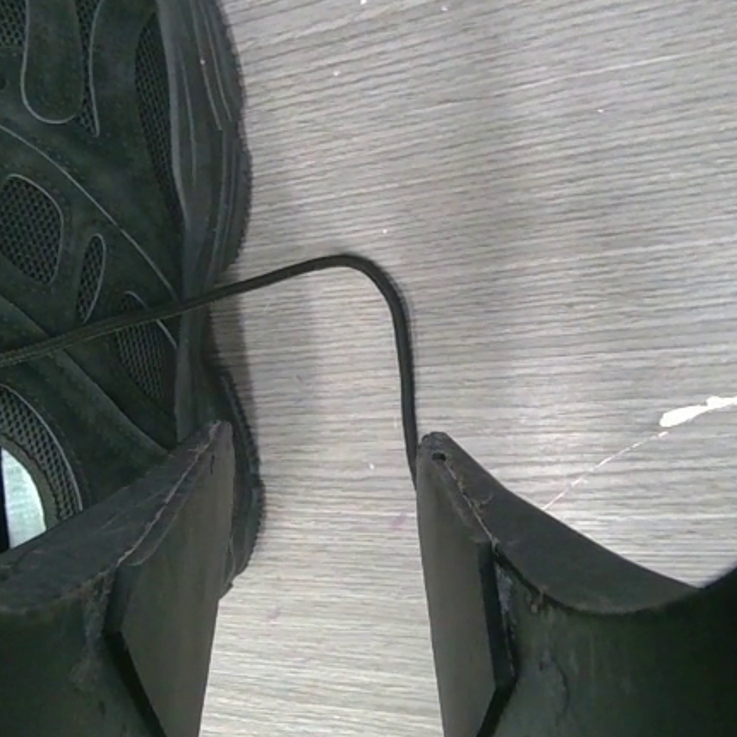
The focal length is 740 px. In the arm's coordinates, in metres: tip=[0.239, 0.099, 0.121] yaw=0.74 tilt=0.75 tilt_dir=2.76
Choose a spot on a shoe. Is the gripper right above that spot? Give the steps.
Shoe: at (72, 172)
Where the gripper would land: (450, 339)
Gap right in the image ≈ -0.094 m
Gap up in the image ≈ 0.054 m
Image right, in the arm's axes = (cos(yaw), sin(yaw)) = (cos(0.74), sin(0.74)) = (0.738, 0.674)
Image up, in the arm's axes = (-sin(yaw), cos(yaw)) = (-0.674, 0.738)
Move = gap right * image right + gap up * image up = -0.094 * (0.738, 0.674) + 0.054 * (-0.674, 0.738) = (-0.106, -0.024) m
Target = tip + move = (0.239, 0.099) + (-0.106, -0.024) = (0.133, 0.075) m
Distance to move = sqrt((-0.106)^2 + (-0.024)^2) = 0.109 m
Lined up (within 0.02 m)? 0.109 >= 0.02, so no
